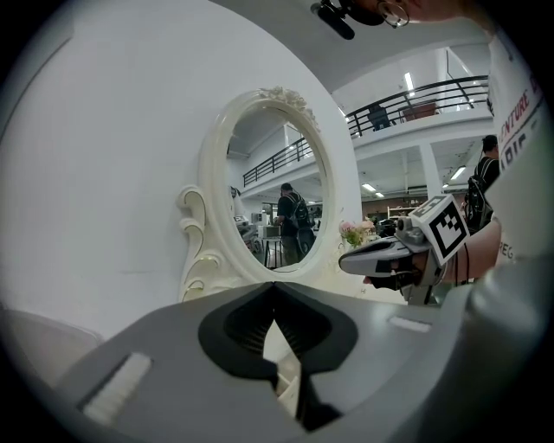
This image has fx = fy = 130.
| lens-to-point at (254,264) distance | 29.0 cm |
| Distance (the point at (325,160), the point at (254,264)) | 51.2 cm |
| the point at (190,298) → the point at (192,246) length | 10.6 cm |
| estimated depth of the point at (182,258) | 24.0 cm |
| proximity winner the point at (325,160) vs the point at (190,298) | the point at (190,298) |
| the point at (226,173) distance from viewpoint | 25.4 cm |
